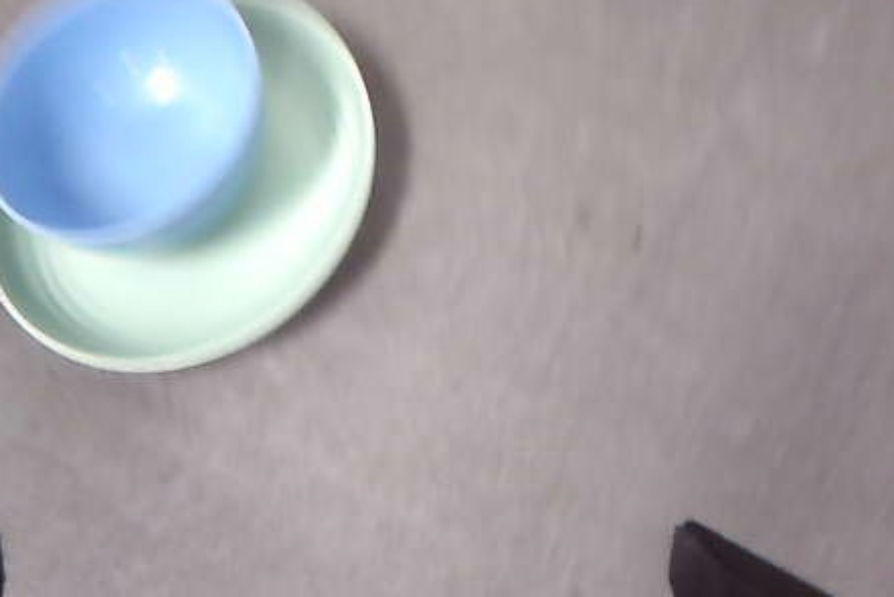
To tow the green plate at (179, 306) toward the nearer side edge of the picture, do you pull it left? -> yes
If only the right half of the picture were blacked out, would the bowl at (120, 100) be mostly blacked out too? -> no
